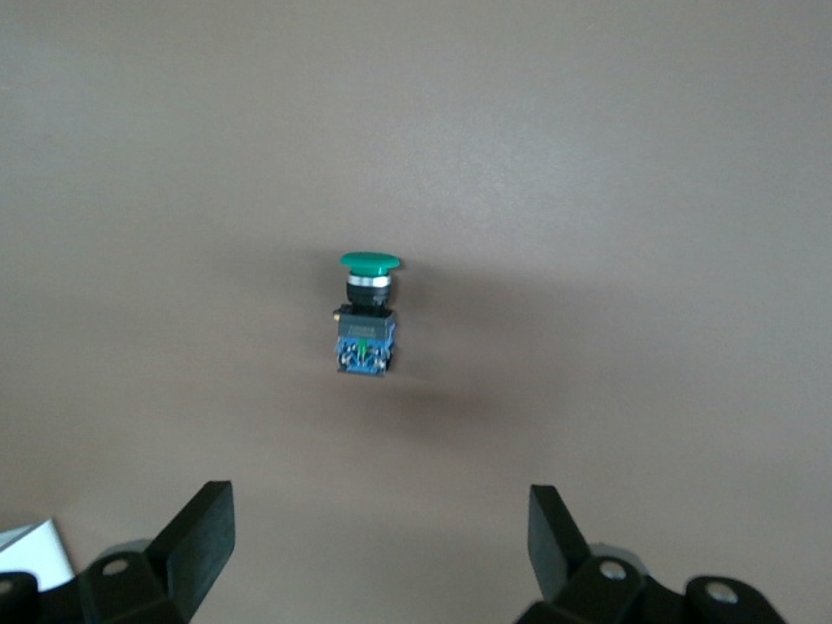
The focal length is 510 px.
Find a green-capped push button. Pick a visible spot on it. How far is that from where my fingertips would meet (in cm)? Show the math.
Where the fingertips would meet: at (386, 497), depth ≈ 16.4 cm
Green-capped push button: at (365, 263), depth ≈ 31.4 cm
Forward = object depth - fingertip depth = 31.4 - 16.4 = 15.0 cm
Right of the fingertips ≈ -2.2 cm
Down from the fingertips ≈ -9.1 cm
Total distance = sqrt(forward^2 + right^2 + down^2) = sqrt(15.0^2 + (-2.2)^2 + (-9.1)^2) = 17.7 cm
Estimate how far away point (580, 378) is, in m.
0.346
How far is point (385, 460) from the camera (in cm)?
37.2
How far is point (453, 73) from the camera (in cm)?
32.0
